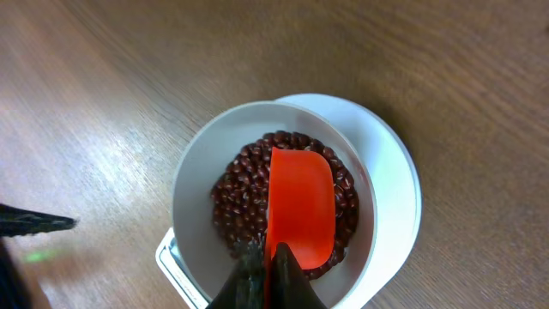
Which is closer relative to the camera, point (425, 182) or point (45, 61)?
point (425, 182)

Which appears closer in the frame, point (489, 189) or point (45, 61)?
point (489, 189)

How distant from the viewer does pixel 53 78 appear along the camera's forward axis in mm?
365

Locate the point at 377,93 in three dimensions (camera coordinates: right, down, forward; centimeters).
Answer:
(8.0, -4.6, 21.1)

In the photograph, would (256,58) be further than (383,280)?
Yes

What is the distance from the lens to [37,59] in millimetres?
382

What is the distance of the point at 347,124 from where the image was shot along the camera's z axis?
0.584 ft

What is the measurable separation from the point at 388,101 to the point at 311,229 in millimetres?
140

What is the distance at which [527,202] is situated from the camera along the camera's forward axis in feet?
0.57

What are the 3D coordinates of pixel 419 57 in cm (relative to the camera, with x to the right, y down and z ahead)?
(10.7, -7.1, 20.2)

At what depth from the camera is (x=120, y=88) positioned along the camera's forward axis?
31.6cm

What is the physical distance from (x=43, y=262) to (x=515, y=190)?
0.49m

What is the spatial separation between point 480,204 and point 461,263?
1.61 inches

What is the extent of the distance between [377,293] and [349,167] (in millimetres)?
108

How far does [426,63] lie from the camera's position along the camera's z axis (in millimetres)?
199

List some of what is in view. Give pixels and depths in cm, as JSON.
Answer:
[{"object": "scoop", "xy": [299, 206], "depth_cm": 10.9}, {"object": "beans", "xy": [236, 202], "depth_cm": 18.9}, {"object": "bowl", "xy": [193, 185], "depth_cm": 17.4}]

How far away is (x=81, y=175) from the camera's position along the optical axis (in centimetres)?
33.1

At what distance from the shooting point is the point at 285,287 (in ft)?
0.20
